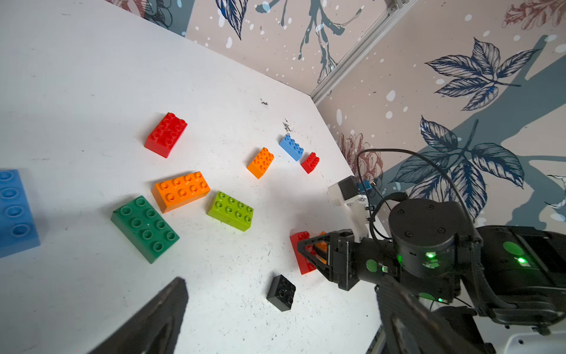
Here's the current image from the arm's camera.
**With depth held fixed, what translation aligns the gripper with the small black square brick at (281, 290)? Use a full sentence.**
Pointing the fingers straight at the small black square brick at (281, 290) calls for a shift of 0 mm to the right and 176 mm down.

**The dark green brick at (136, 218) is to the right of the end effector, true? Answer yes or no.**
No

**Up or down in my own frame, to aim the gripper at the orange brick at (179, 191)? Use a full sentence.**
For pointing at the orange brick at (179, 191), the required vertical shift in gripper coordinates is down.

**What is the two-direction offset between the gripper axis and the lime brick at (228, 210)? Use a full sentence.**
The sideways and vertical offset from the gripper's axis to the lime brick at (228, 210) is 77 mm to the left and 89 mm down.

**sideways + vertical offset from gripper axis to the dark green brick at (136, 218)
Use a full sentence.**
Aligning the claw with the dark green brick at (136, 218) in the gripper's own frame takes 153 mm to the left and 46 mm down.

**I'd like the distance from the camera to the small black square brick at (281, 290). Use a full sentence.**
The estimated depth of the small black square brick at (281, 290) from the camera is 279 mm.

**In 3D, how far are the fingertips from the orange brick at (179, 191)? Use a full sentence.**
The orange brick at (179, 191) is located 208 mm from the end effector's fingertips.

